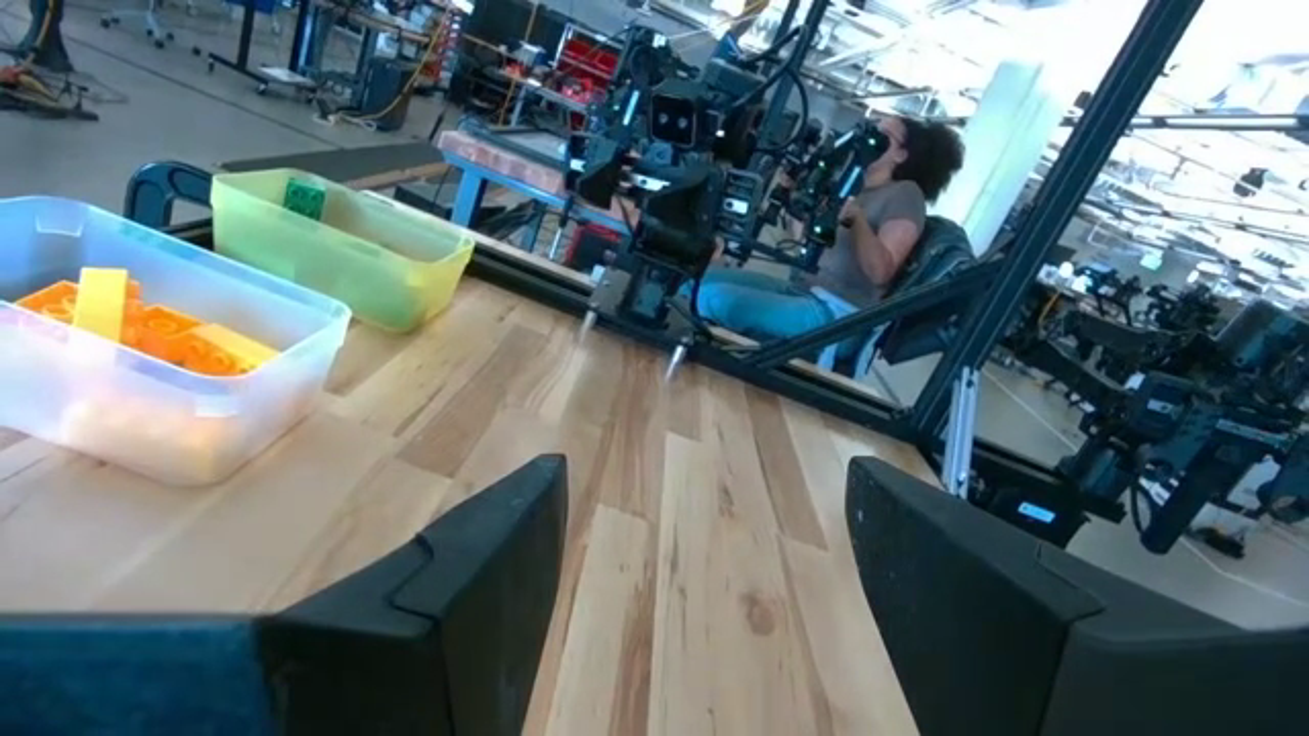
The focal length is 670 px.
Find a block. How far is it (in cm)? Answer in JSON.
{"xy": [103, 285], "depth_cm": 34.5}
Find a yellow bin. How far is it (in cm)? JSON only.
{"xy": [379, 254], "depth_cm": 50.6}
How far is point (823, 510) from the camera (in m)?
0.542
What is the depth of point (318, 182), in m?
0.604
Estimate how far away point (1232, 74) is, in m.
3.758
